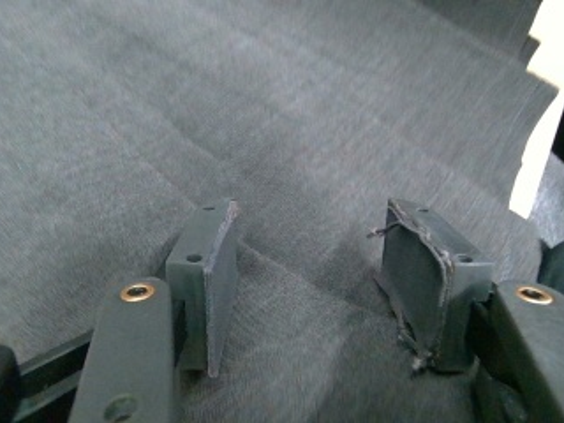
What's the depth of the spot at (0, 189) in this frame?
around 15.1 centimetres

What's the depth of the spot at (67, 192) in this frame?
around 15.3 centimetres

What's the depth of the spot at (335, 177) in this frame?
around 17.5 centimetres

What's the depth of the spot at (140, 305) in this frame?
around 6.6 centimetres

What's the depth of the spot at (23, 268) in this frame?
around 12.8 centimetres

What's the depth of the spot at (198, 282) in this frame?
around 7.6 centimetres

